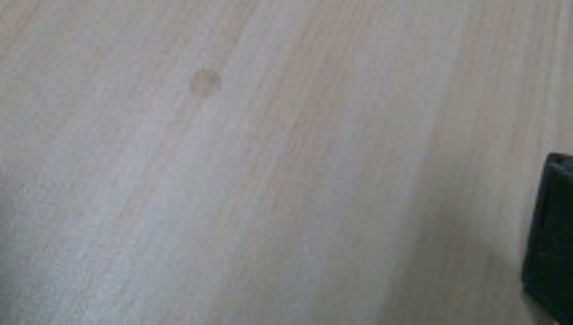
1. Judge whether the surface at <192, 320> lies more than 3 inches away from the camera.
Yes
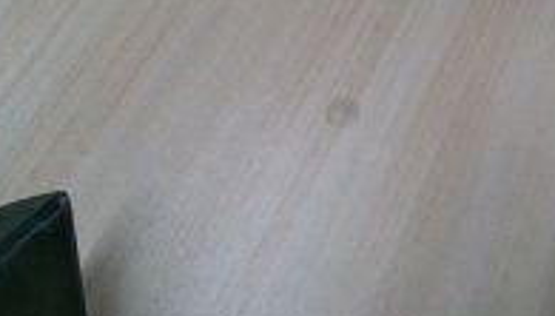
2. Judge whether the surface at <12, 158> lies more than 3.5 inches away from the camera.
Yes
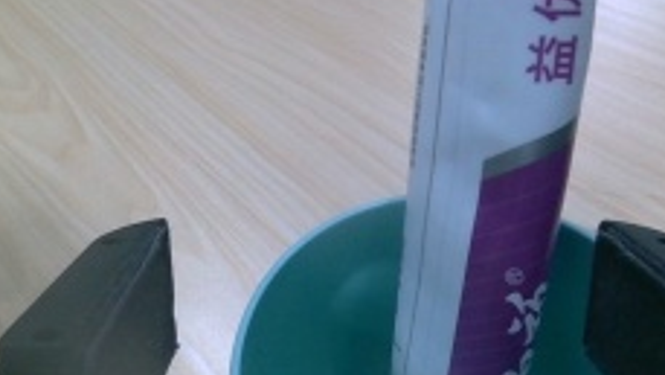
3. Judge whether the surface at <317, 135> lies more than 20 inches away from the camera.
No
